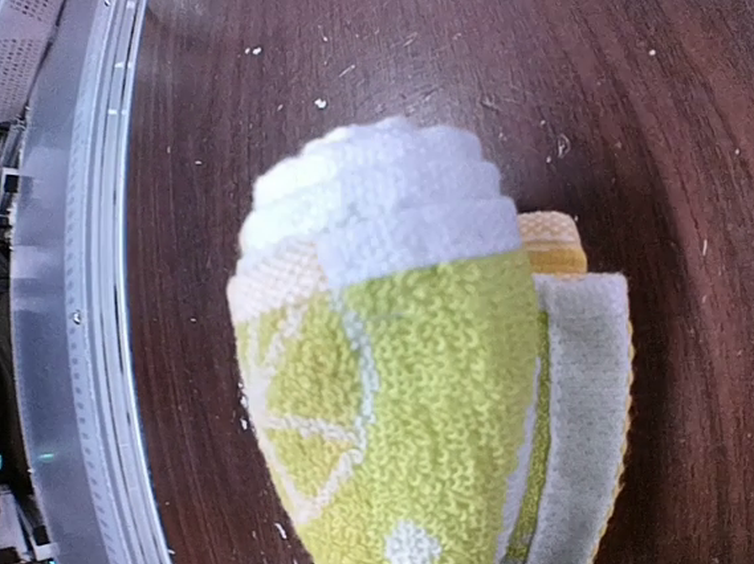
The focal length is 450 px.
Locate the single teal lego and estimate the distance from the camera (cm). No single teal lego in view, so I can't say.
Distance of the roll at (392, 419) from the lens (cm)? 5.4 cm
